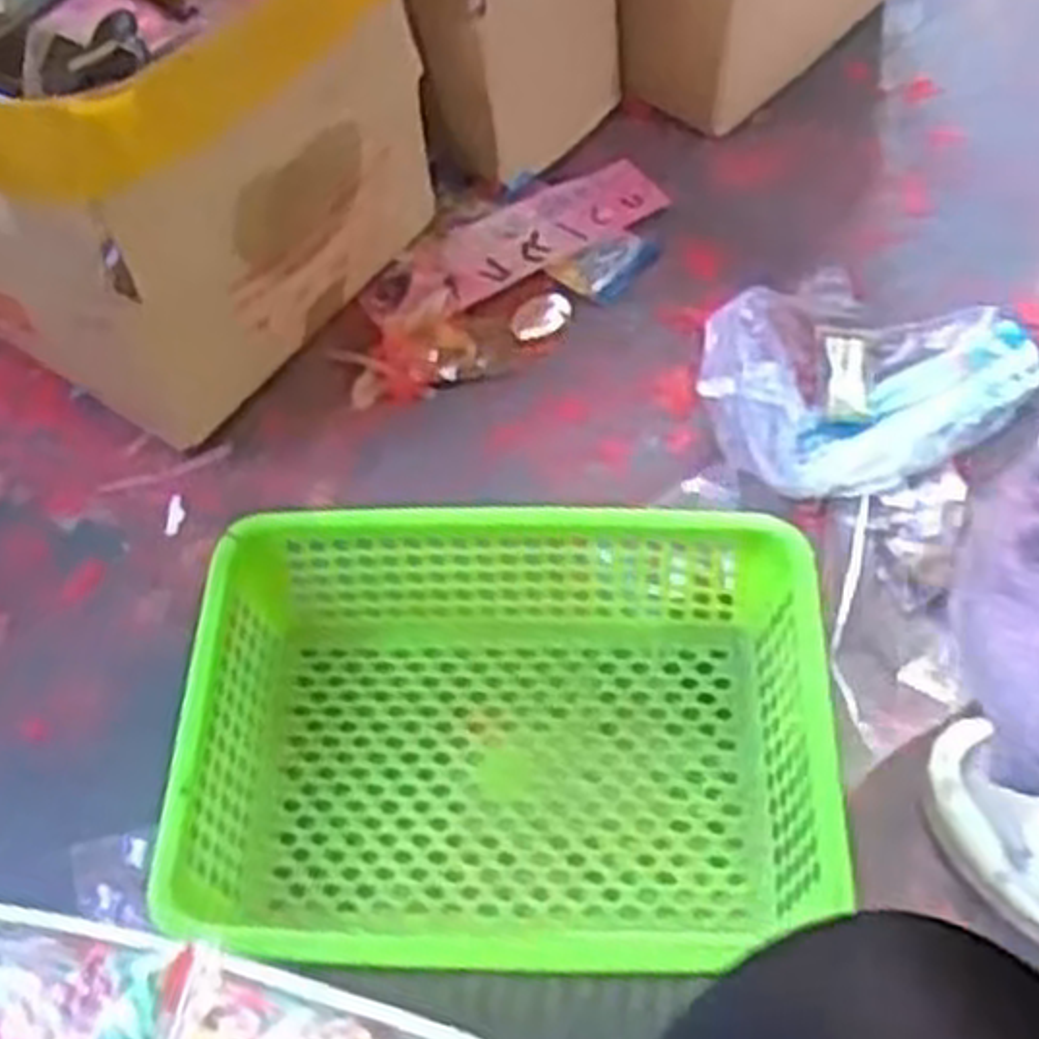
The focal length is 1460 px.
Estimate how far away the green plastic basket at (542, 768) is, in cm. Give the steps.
Edges: (168, 760), (841, 755)
Real size: about 35.4 cm
Size in the image = sqrt((841 - 168)^2 + (760 - 755)^2) = 673 px
Distance = focal length * real size / size in the image = 1460 * 35.4 / 673 = 76.8 cm
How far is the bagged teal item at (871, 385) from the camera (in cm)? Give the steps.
Edges: (700, 352), (1038, 387)
Real size: about 21.9 cm
Size in the image = sqrt((1038 - 700)^2 + (387 - 352)^2) = 340 px
Distance = focal length * real size / size in the image = 1460 * 21.9 / 340 = 94.0 cm
